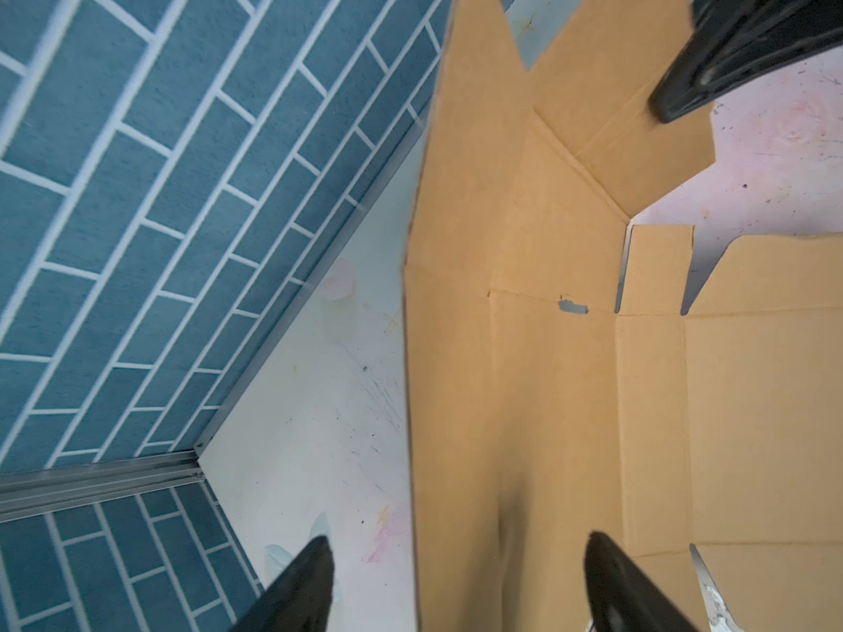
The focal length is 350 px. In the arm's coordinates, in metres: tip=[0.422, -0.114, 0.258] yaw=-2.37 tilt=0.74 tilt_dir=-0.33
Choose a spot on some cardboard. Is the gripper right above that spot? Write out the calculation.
Cardboard: pixel (760, 428)
Where the gripper would land: (453, 551)
Offset right in the picture ≈ 0.137 m
Offset up in the picture ≈ 0.023 m
Picture right, in the arm's axes = (cos(yaw), sin(yaw)) = (cos(-2.37), sin(-2.37)) = (-0.717, -0.697)
Picture up, in the arm's axes = (-sin(yaw), cos(yaw)) = (0.697, -0.717)
Move = offset right × picture right + offset up × picture up = 0.137 × (-0.717, -0.697) + 0.023 × (0.697, -0.717) = (-0.082, -0.112) m
Target = tip + move = (0.422, -0.114) + (-0.082, -0.112) = (0.340, -0.226) m
Distance to move = √((-0.082)² + (-0.112)²) = 0.139 m
Lined up (within 0.02 m)? 0.139 ≥ 0.02, so no
